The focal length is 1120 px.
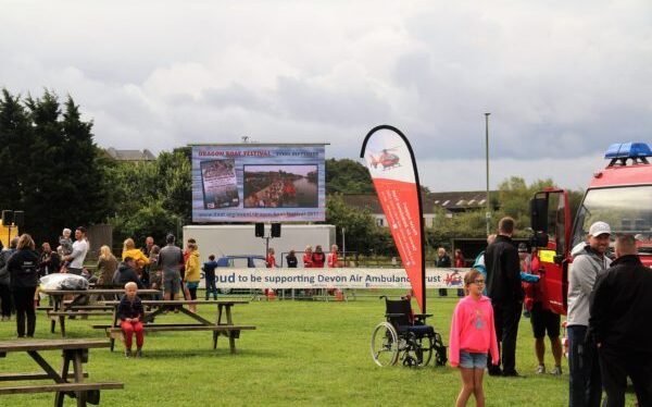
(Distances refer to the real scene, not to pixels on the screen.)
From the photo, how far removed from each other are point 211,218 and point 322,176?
5.44 metres

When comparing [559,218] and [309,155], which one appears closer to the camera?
[559,218]

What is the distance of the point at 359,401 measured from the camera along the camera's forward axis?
40.7 ft

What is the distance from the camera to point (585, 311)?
35.1 ft

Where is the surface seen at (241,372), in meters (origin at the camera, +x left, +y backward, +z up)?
(1.14, -15.08, -2.28)

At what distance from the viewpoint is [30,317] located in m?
20.3

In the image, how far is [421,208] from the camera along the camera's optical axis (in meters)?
16.3

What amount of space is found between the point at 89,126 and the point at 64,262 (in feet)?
154

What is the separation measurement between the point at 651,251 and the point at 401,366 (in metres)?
3.93

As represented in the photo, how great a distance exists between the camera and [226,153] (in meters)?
50.8

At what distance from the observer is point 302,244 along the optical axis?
157 feet

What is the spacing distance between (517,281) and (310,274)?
23113mm

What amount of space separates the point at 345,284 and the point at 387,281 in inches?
57.9

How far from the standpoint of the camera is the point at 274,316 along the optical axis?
28.0 m

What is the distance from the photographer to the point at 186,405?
12.0m

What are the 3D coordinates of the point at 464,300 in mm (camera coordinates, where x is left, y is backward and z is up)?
(-1351, -10891, -948)

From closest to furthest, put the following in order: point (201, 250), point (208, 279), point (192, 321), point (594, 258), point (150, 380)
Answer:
1. point (594, 258)
2. point (150, 380)
3. point (192, 321)
4. point (208, 279)
5. point (201, 250)

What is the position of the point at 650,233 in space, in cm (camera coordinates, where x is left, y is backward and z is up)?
(-411, -1416, -38)

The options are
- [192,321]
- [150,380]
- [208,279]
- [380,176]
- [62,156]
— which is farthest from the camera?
[62,156]

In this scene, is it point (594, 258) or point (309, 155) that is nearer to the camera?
point (594, 258)

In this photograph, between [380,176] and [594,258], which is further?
[380,176]

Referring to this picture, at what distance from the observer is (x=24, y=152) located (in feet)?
235

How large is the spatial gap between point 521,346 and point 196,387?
7784 millimetres
